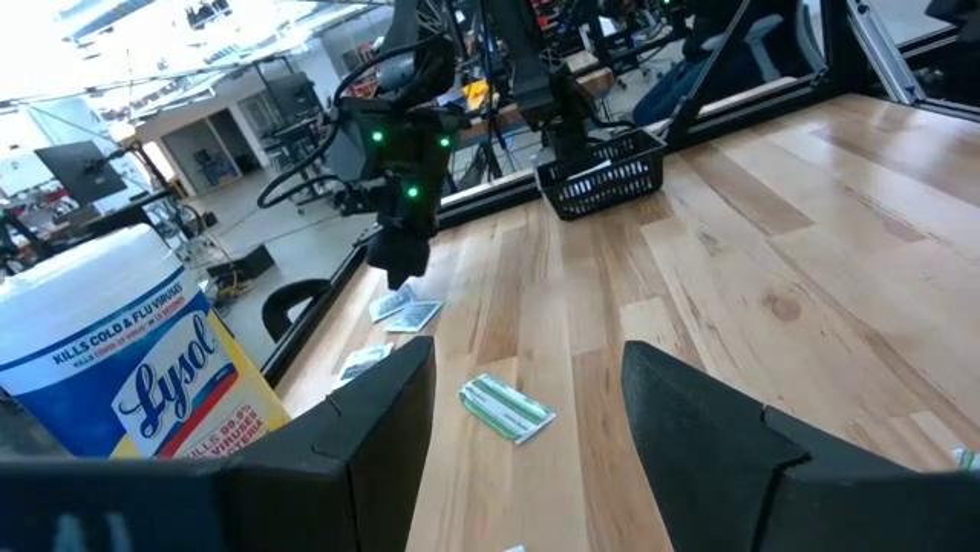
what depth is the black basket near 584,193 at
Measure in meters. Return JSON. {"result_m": 0.646}
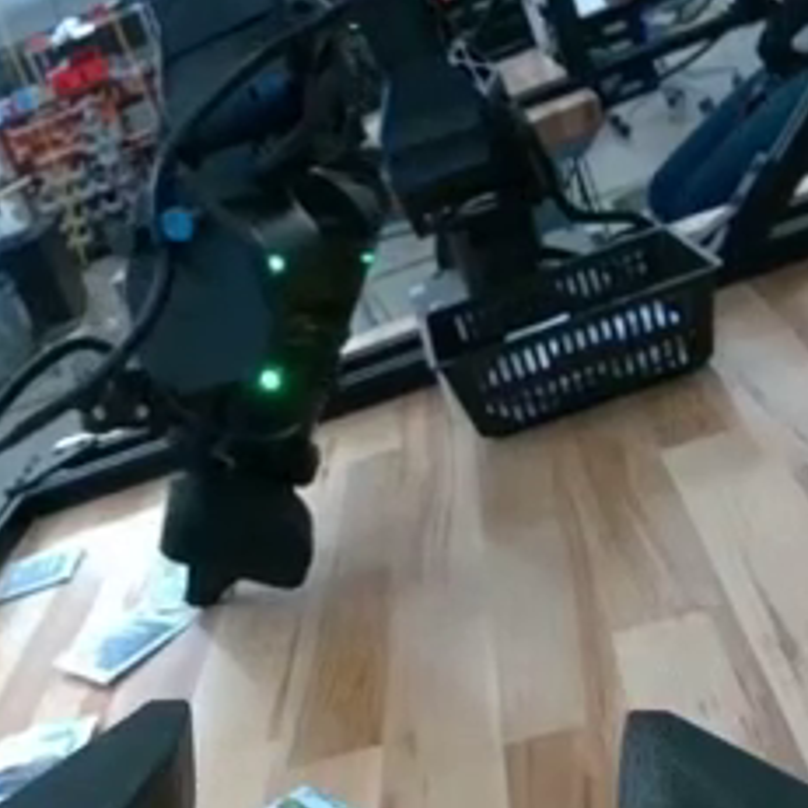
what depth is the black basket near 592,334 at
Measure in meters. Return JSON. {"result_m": 0.635}
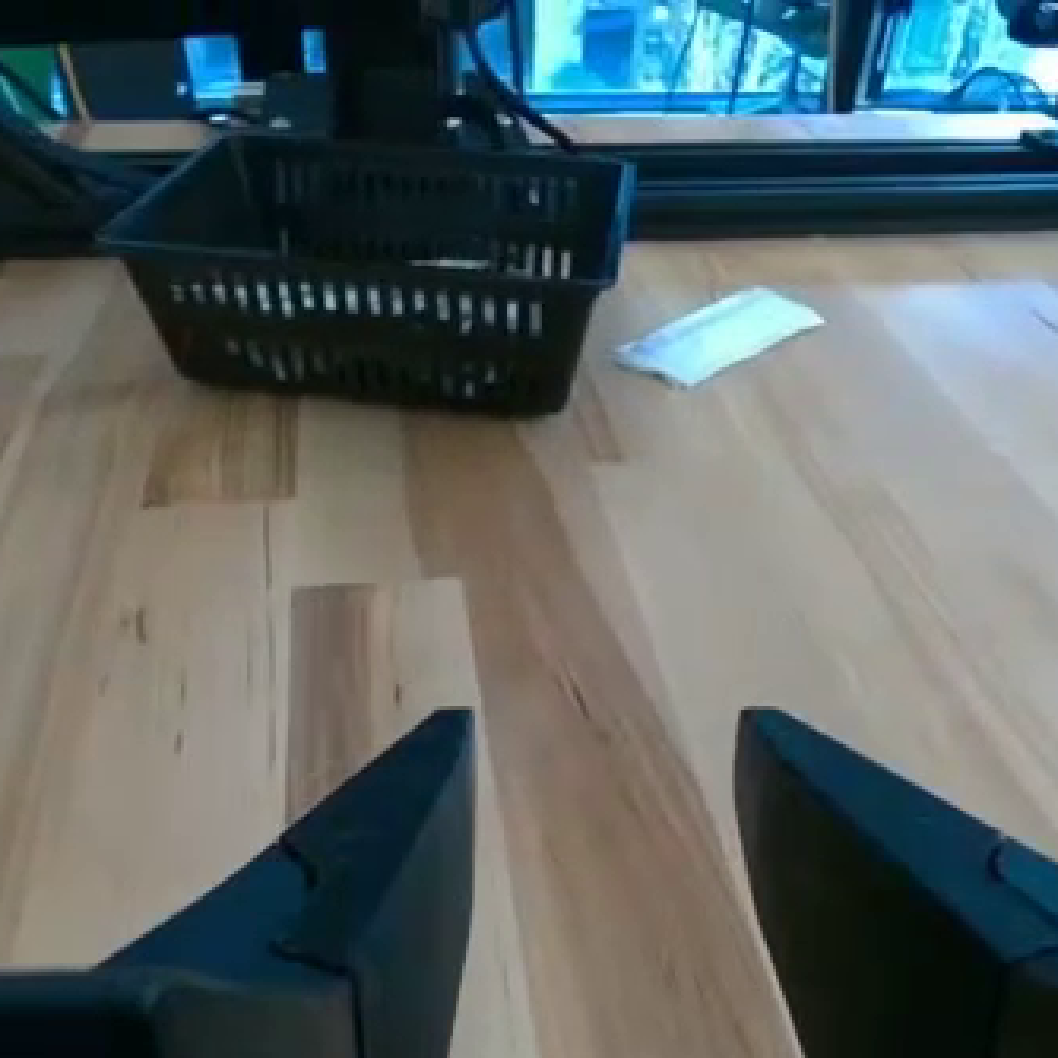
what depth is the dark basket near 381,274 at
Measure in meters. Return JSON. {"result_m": 0.304}
